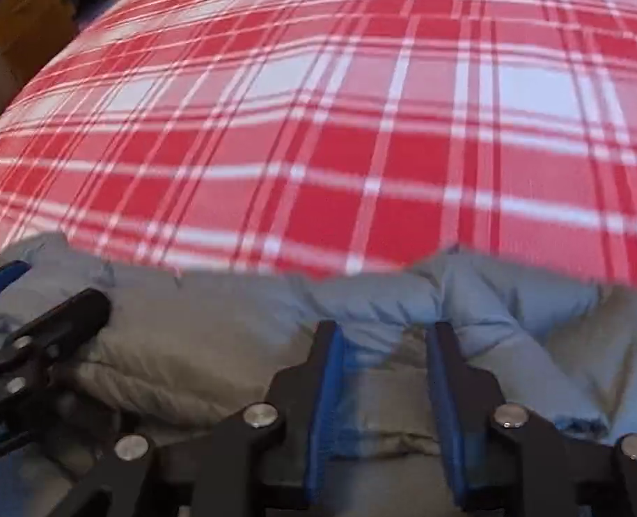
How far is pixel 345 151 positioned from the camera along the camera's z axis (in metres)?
0.20

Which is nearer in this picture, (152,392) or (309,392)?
(309,392)

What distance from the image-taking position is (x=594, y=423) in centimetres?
8.2

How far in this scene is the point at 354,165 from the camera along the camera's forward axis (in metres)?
0.20

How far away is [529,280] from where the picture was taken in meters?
0.12

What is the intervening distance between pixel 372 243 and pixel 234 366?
0.260 feet

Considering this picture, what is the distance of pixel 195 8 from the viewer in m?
0.41

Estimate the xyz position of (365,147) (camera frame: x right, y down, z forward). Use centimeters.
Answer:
(2.2, -5.4, 20.2)

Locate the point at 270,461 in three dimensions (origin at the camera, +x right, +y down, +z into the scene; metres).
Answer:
(-0.010, 0.038, 0.073)

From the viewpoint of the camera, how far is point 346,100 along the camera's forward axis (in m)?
0.23

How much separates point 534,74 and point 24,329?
0.865 feet

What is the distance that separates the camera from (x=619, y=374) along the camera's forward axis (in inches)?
3.56

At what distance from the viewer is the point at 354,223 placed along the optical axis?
0.18 meters

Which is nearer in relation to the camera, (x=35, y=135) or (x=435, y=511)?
(x=435, y=511)

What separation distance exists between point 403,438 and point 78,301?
0.11m

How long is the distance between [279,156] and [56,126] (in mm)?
279

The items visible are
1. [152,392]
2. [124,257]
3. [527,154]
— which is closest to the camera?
[152,392]

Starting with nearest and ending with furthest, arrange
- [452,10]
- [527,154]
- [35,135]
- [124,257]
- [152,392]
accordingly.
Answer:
[152,392] → [527,154] → [124,257] → [452,10] → [35,135]

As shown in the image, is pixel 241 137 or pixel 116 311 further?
pixel 241 137

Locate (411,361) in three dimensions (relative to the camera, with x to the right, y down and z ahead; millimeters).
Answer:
(25, 29, 114)

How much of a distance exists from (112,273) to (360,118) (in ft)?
0.47

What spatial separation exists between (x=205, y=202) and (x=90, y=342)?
0.10m

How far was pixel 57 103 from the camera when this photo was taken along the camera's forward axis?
38.2 centimetres
